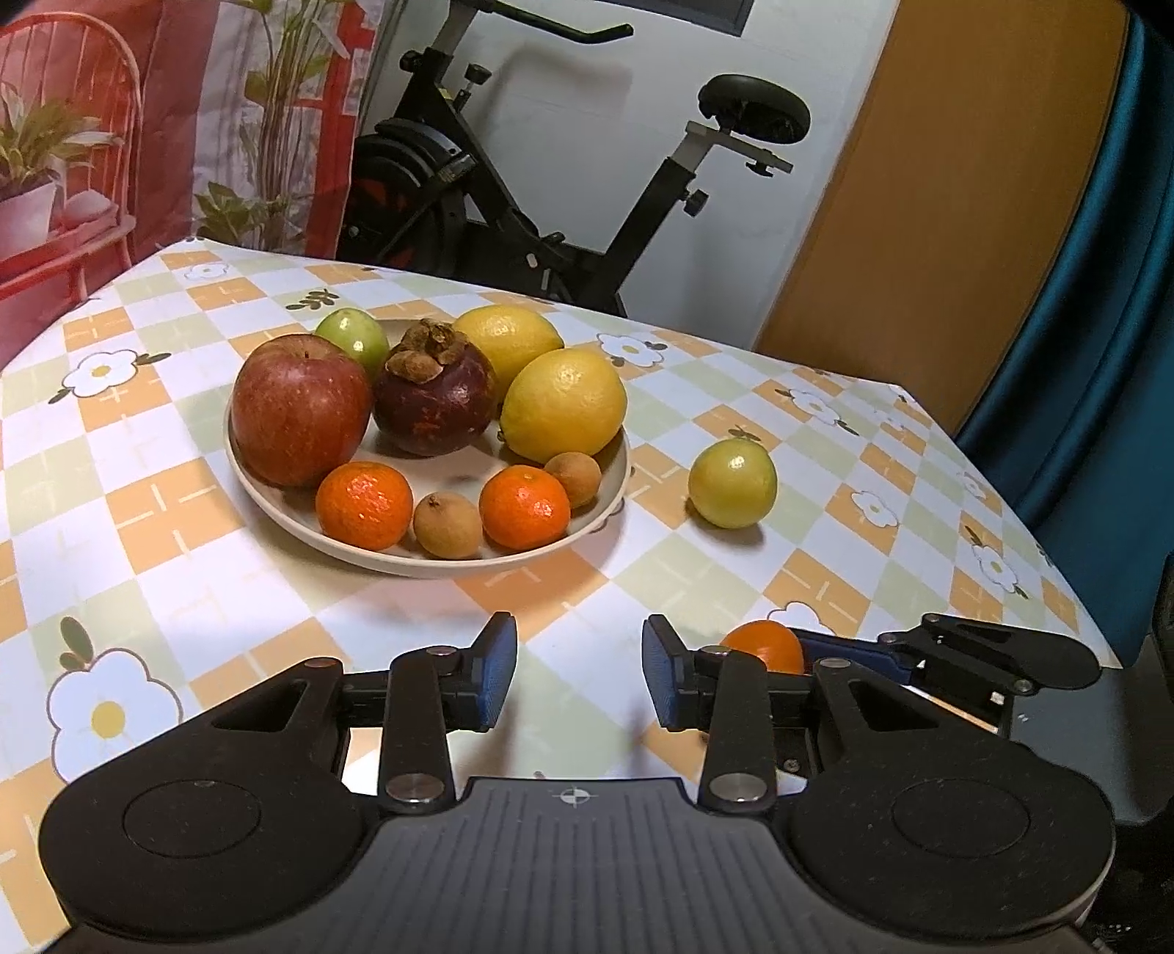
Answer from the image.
1. Check whether the yellow fruit at (x=569, y=398) measures more than 10 cm from side to side.
nope
2. How far away from the viewer does the orange at (x=365, y=508) sit?
about 18.2 cm
3. How far into the scene is the plate, counting from the camera?
about 25.0 cm
